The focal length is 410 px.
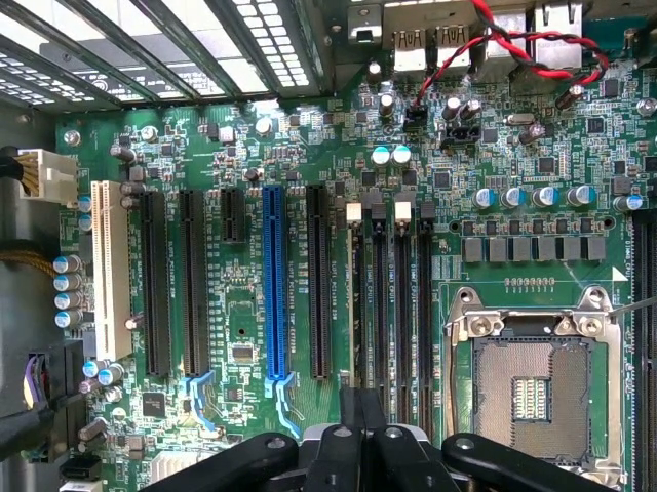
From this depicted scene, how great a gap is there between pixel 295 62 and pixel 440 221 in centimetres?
9.3

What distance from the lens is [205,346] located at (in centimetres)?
20.0

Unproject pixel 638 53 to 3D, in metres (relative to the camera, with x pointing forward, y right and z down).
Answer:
(0.173, 0.134, -0.085)

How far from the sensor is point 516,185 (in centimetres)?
18.2

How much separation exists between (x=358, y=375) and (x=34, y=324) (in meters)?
0.160

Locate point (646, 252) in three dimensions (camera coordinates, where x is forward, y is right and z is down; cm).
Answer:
(17.5, 14.0, 0.1)

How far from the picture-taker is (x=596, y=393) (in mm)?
180

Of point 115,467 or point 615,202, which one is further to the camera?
point 115,467

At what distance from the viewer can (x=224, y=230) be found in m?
0.191

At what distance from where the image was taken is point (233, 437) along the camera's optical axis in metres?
0.200

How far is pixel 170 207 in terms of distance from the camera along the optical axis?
201mm

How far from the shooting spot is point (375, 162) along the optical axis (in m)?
0.187

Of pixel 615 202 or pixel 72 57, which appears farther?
pixel 615 202

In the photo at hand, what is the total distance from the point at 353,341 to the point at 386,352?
0.017 m

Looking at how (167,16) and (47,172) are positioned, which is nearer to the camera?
(167,16)

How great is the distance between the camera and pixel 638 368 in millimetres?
177

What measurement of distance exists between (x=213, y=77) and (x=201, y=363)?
0.433 feet

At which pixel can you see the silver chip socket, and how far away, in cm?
[533, 384], 18.2 cm
